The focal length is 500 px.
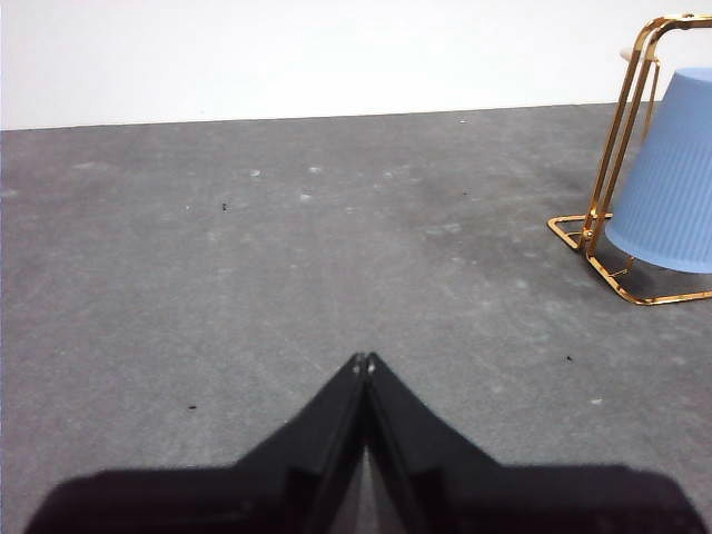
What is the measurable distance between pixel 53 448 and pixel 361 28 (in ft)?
1.953

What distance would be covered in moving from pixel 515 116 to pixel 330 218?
1.276 feet

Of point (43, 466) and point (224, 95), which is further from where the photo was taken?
point (224, 95)

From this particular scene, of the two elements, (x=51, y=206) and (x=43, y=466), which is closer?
(x=43, y=466)

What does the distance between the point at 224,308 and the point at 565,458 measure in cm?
22.8

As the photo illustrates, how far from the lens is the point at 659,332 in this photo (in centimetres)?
32.8

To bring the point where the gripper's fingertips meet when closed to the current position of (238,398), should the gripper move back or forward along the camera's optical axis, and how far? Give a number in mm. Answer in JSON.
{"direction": "forward", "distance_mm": 147}

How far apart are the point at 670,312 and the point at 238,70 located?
0.573 meters

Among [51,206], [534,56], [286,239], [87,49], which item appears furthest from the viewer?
[534,56]

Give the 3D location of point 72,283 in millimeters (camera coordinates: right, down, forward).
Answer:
(-213, 11, 371)

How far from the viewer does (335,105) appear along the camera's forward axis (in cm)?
71.2

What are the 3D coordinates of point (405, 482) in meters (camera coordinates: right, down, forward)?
(0.006, 0.033, 0.077)

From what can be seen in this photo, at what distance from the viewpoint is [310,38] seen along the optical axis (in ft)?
2.168

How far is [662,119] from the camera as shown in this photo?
0.304m

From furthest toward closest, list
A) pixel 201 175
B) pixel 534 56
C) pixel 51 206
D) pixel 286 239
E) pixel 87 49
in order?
1. pixel 534 56
2. pixel 87 49
3. pixel 201 175
4. pixel 51 206
5. pixel 286 239

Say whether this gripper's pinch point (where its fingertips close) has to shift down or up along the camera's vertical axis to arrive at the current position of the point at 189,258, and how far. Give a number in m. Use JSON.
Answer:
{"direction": "up", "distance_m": 0.034}

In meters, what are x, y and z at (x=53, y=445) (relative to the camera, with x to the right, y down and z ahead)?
(-0.156, 0.089, 0.254)

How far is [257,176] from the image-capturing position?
0.536 metres

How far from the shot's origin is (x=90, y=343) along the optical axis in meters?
0.317

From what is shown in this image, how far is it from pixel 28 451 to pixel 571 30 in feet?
2.521

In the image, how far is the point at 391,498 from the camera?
90 millimetres

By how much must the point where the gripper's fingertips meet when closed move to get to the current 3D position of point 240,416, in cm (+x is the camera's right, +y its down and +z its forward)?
(-6.6, 5.3, 13.7)

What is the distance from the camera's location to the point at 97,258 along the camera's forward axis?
398 millimetres

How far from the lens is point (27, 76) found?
63.2cm

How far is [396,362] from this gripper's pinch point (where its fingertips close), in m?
0.174

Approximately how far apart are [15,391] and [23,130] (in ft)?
1.682

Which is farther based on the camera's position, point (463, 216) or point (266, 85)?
point (266, 85)
